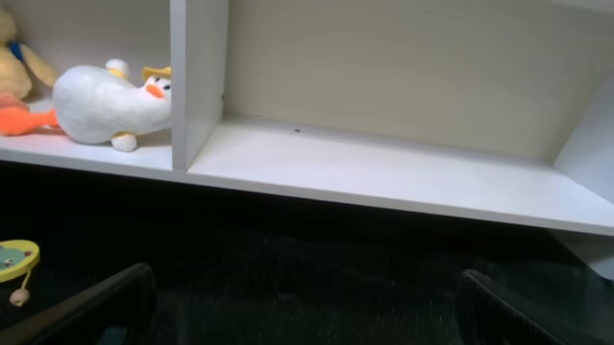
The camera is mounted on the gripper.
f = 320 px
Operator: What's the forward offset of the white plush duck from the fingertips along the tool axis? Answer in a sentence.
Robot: The remaining forward travel before the fingers are even with the white plush duck is 0.211 m.
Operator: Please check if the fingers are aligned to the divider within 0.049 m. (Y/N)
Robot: N
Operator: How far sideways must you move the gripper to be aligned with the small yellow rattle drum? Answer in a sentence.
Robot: With respect to the gripper tips, the lateral displacement of the small yellow rattle drum is 0.250 m to the left.
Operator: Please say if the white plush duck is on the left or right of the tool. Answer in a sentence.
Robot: To bring the tool in line with the white plush duck, nudge it left.
